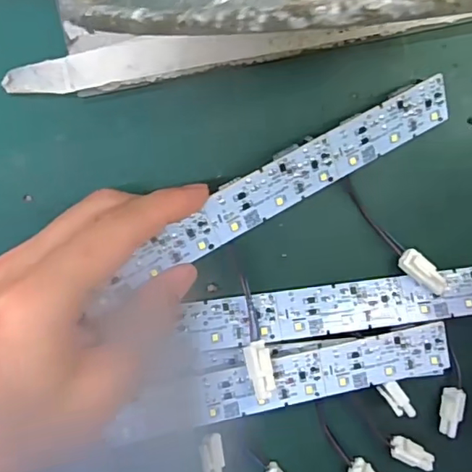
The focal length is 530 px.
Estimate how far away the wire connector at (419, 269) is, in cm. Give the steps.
Edges: (402, 253), (445, 291)
Physical size ≈ 2.8 cm
Size in pixels = √((445 − 402)² + (291 − 253)²) = 57 px
Distance from the camera = focal length × physical size ÷ size in pixels = 530 × 2.8 ÷ 57 = 26.0 cm
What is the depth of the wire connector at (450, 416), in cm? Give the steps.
Edges: (455, 387), (448, 437)
Physical size ≈ 2.8 cm
Size in pixels = √((455 − 448)² + (437 − 387)²) = 50 px
Distance from the camera = focal length × physical size ÷ size in pixels = 530 × 2.8 ÷ 50 = 29.7 cm
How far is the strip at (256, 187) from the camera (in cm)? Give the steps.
Edges: (114, 276), (446, 89)
Physical size ≈ 17.1 cm
Size in pixels = √((446 − 114)² + (276 − 89)²) = 381 px
Distance from the camera = focal length × physical size ÷ size in pixels = 530 × 17.1 ÷ 381 = 23.8 cm
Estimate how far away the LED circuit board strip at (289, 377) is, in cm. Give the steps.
Edges: (117, 416), (448, 344)
Physical size ≈ 16.1 cm
Size in pixels = √((448 − 117)² + (416 − 344)²) = 339 px
Distance from the camera = focal length × physical size ÷ size in pixels = 530 × 16.1 ÷ 339 = 25.2 cm
